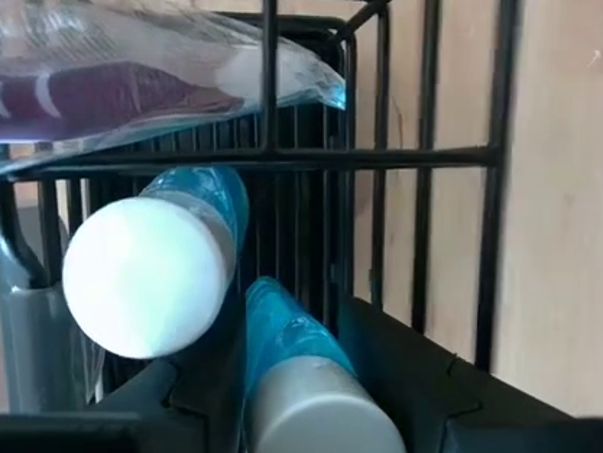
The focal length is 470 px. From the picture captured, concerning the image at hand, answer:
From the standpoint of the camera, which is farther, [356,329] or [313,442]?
[356,329]

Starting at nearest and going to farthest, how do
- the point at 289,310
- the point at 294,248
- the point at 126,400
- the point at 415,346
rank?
the point at 126,400, the point at 415,346, the point at 289,310, the point at 294,248

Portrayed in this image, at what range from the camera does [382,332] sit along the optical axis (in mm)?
86

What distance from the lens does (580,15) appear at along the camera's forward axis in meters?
0.18

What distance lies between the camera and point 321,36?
16.2cm

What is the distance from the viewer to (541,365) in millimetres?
191

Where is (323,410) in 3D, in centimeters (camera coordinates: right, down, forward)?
(0.3, 2.6, 6.7)

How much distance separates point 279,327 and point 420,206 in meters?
0.10

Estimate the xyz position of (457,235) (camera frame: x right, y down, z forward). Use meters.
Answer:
(0.057, 0.003, 0.180)

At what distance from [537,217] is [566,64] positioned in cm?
5.5

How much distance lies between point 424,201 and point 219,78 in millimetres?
95

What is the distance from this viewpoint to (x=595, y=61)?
0.18m

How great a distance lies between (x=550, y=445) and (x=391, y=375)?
0.112ft

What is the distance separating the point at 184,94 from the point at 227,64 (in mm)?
15

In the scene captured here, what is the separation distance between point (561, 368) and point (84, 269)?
19.0 cm

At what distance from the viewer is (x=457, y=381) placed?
69 millimetres

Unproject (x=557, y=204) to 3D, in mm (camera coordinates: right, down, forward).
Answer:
(94, -8, 184)

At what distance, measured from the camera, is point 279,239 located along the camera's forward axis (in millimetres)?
162

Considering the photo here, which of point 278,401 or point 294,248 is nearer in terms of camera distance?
point 278,401

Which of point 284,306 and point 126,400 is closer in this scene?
point 126,400

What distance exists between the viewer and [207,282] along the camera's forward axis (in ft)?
0.23

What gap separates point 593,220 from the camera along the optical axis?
7.37 inches

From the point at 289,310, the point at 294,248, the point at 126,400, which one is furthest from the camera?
the point at 294,248
